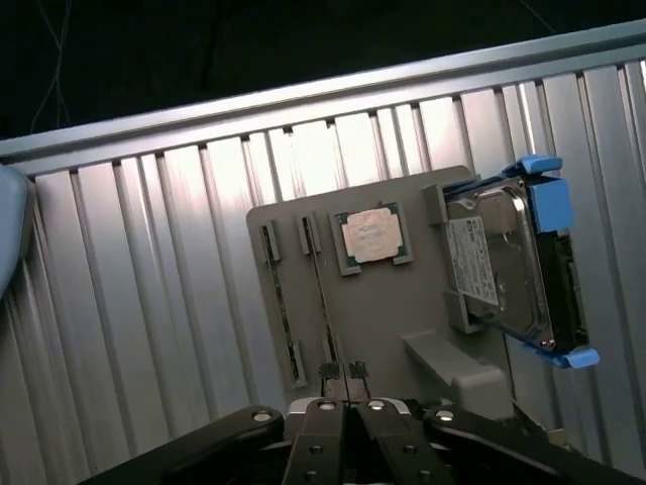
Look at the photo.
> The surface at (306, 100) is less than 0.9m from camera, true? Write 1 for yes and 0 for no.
1
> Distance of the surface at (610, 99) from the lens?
Close to 369mm.
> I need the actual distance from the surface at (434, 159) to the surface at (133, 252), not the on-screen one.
Around 289mm.
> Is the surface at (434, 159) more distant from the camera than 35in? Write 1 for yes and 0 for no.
0
